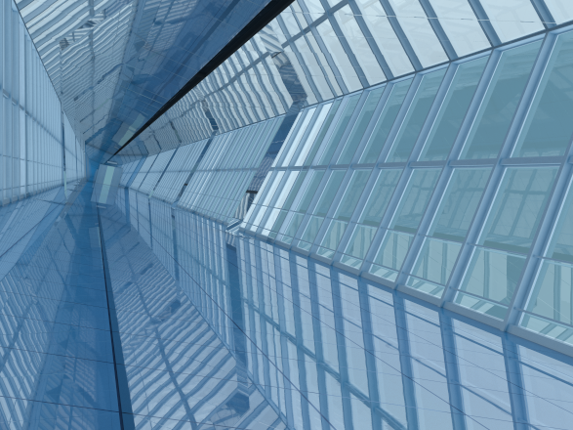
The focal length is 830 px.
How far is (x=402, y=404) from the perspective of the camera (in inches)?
208

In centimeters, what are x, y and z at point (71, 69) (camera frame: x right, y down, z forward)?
(-767, -501, 2973)

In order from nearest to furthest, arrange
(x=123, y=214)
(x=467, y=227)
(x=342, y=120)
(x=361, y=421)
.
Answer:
(x=361, y=421) < (x=123, y=214) < (x=467, y=227) < (x=342, y=120)

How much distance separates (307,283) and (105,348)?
296 inches

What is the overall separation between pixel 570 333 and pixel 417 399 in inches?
1359

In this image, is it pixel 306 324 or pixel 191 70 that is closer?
pixel 306 324

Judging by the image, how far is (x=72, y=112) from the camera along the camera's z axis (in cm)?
4230

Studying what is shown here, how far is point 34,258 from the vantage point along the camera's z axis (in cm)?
914

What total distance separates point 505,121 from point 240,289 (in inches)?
1140

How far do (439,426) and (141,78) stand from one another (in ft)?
68.8

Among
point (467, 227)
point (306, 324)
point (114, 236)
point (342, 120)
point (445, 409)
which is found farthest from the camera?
point (342, 120)

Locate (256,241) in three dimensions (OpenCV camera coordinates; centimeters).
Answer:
(-80, 62, 2343)

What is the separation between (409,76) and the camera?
1975 cm

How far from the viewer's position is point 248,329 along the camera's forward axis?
7028 mm

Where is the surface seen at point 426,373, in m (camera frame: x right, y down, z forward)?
(1.01, 1.07, 6.55)

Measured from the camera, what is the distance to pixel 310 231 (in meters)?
37.5

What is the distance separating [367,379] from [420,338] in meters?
2.88

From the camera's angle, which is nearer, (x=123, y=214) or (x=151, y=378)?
(x=151, y=378)

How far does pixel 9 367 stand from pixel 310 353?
2.61 meters

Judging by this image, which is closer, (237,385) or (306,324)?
(237,385)

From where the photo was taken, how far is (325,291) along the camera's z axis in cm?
1189

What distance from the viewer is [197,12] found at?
13438 mm

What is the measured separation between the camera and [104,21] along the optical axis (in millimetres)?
17594
